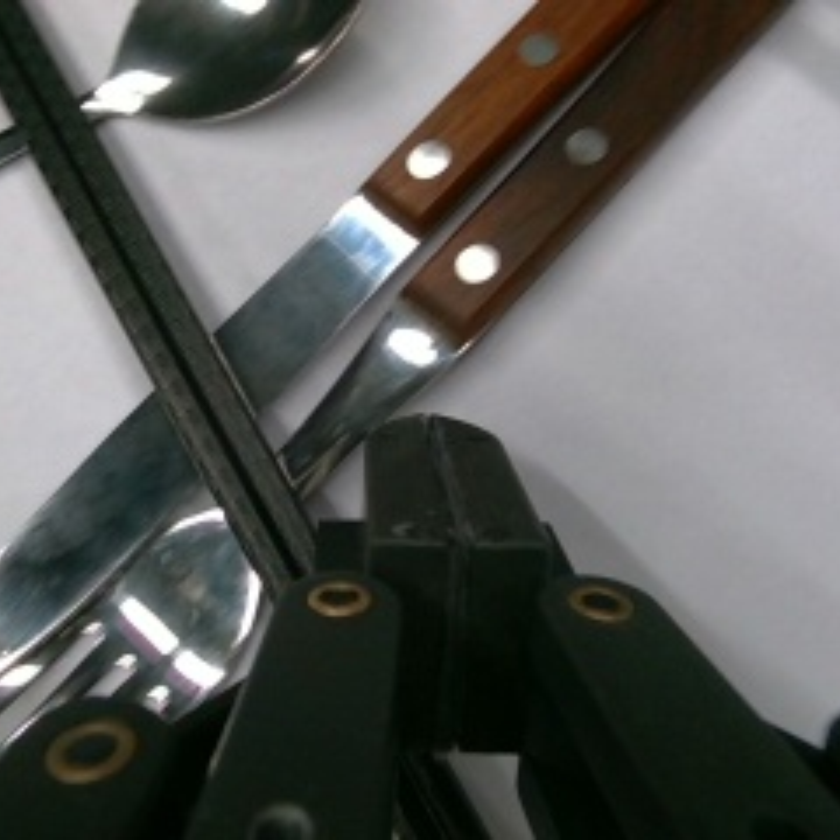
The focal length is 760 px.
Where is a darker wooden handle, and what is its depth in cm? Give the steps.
Pixel: (631, 99)
Edges: (560, 116), (627, 177)
Size in the image = √((627 - 560)² + (177 - 116)²) = 91 px
Actual size ≈ 1.4 cm
Distance = focal length × actual size / size in the image = 760 × 1.4 / 91 = 11.7 cm
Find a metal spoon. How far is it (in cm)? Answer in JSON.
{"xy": [211, 54], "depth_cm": 12.5}
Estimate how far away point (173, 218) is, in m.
0.125
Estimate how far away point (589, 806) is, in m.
0.061
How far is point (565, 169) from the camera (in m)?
0.117
